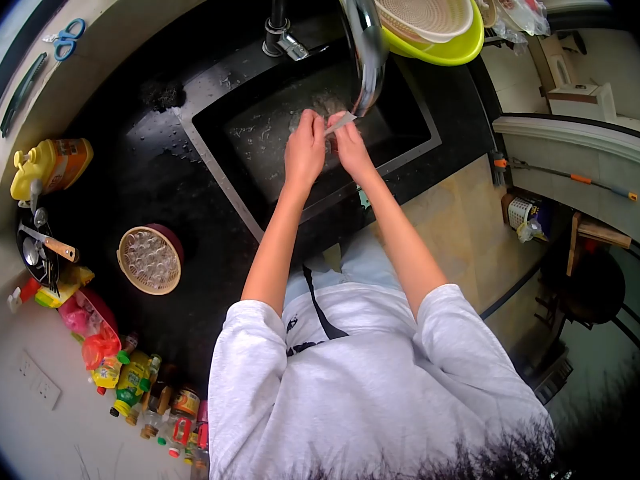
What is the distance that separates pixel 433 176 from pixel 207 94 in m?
0.55

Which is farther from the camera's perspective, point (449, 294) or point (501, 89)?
point (501, 89)

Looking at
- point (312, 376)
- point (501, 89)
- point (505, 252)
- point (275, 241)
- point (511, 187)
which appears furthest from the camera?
point (505, 252)

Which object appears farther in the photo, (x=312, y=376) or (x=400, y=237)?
(x=400, y=237)

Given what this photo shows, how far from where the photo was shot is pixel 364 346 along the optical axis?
343 mm

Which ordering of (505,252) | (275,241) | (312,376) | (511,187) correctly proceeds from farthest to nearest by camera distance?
(505,252), (511,187), (275,241), (312,376)

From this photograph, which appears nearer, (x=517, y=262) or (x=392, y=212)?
(x=392, y=212)

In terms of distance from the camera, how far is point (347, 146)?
1.282 ft

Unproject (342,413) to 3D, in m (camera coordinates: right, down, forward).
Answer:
(0.028, 0.201, 0.234)

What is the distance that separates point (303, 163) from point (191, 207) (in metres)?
0.28

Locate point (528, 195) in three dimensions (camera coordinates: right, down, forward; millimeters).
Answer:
(1564, -326, 1325)

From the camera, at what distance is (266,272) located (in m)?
0.36

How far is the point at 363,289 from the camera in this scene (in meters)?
0.56

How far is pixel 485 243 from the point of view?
1702 millimetres

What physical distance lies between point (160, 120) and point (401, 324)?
0.66 m

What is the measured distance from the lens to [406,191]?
55.9 cm

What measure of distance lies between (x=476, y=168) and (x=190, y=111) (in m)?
1.78

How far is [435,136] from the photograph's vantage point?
50.8 centimetres

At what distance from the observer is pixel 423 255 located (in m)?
0.37

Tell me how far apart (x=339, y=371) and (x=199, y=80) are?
1.907 ft

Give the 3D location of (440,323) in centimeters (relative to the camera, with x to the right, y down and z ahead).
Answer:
(17.0, 11.6, 30.3)

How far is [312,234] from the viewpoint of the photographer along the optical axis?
1.859ft

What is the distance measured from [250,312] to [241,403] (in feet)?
0.43
